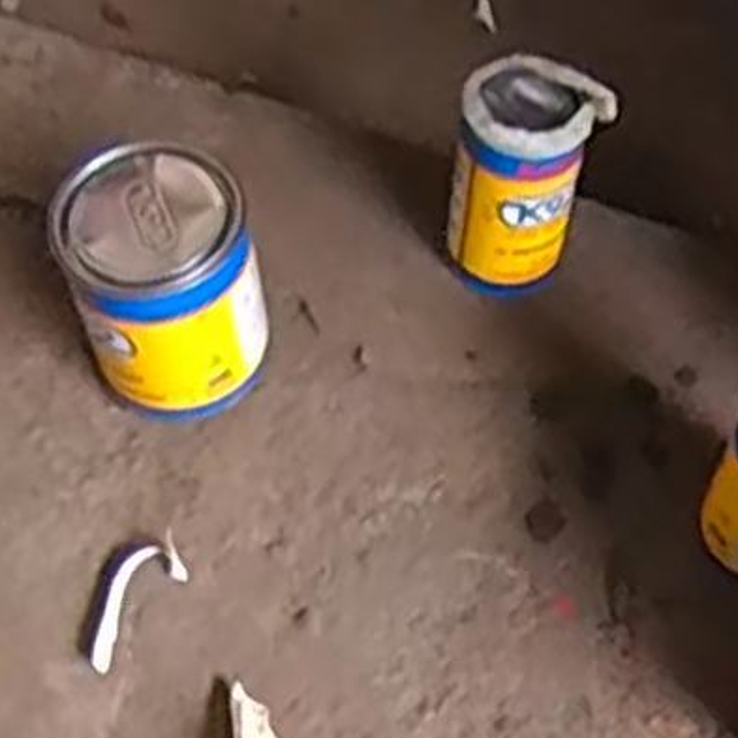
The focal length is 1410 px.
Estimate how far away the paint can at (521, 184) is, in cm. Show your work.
Edges: (562, 63), (473, 283)
True span ≈ 14.4 cm
Apparent span = √((562 - 473)² + (283 - 63)²) = 237 px
Depth = focal length × true span / apparent span = 1410 × 14.4 / 237 = 85.7 cm
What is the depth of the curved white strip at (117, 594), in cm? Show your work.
Edges: (176, 549), (85, 655)
True span ≈ 7.8 cm
Apparent span = √((176 - 85)² + (655 - 549)²) = 140 px
Depth = focal length × true span / apparent span = 1410 × 7.8 / 140 = 78.6 cm
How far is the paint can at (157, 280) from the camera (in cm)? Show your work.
Edges: (161, 142), (161, 418)
True span ≈ 16.0 cm
Apparent span = 418 - 142 = 276 px
Depth = focal length × true span / apparent span = 1410 × 16.0 / 276 = 81.7 cm
